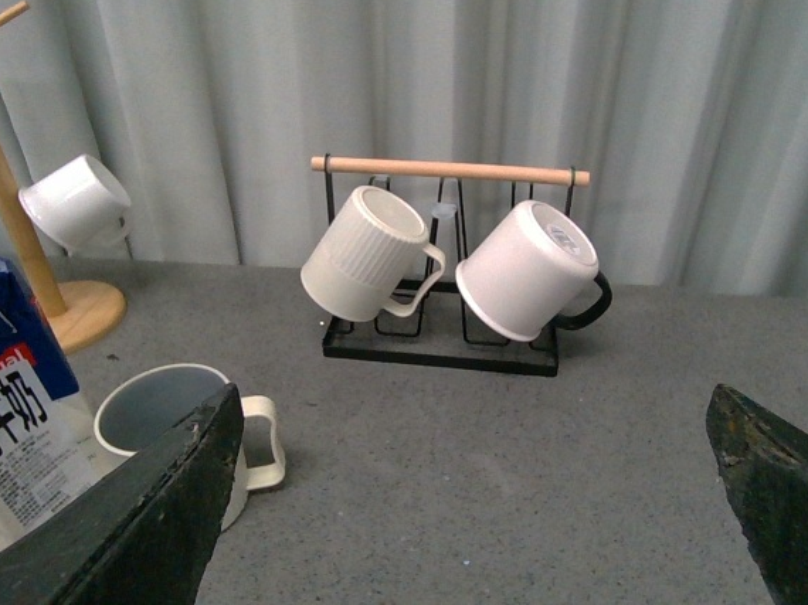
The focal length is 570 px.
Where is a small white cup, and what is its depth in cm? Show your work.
Pixel: (78, 204)
Opposite edges: (43, 230), (121, 185)
Size in pixels = √((121 - 43)² + (230 - 185)²) = 90 px
Physical size ≈ 8.3 cm
Distance from the camera = focal length · physical size / size in pixels = 570 · 8.3 / 90 = 52.6 cm
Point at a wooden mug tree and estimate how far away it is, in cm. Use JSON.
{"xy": [84, 311], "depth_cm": 60.1}
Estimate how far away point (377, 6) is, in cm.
57.4
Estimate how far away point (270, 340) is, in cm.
57.4
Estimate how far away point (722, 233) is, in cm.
67.0
